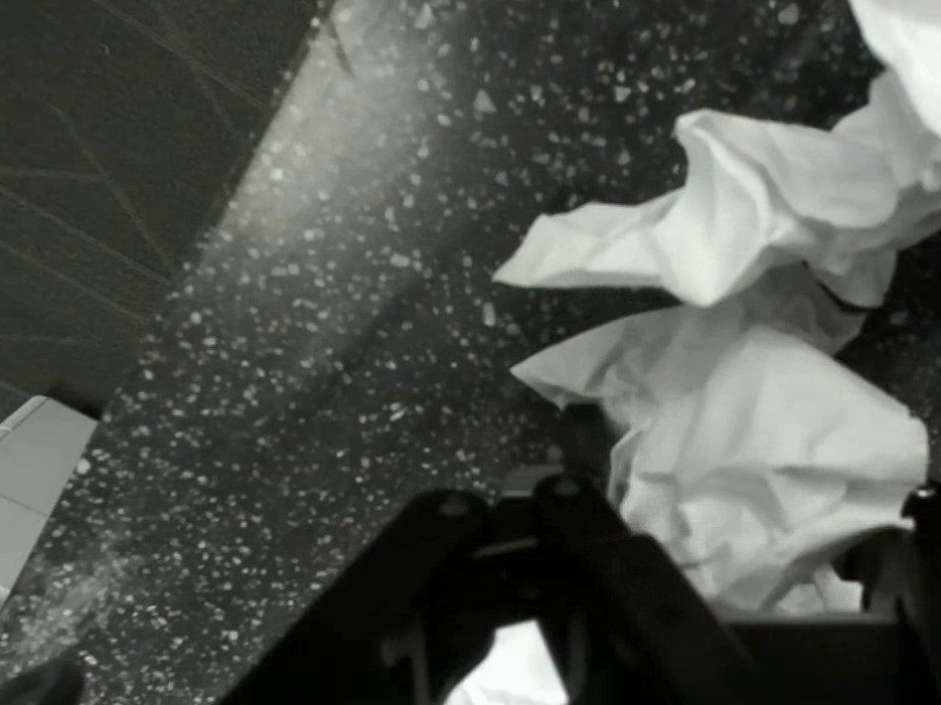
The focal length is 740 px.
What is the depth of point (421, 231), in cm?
14.0
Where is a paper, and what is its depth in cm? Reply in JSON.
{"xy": [772, 452], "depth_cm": 11.1}
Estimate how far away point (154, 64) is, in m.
0.932
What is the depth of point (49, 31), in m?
0.913
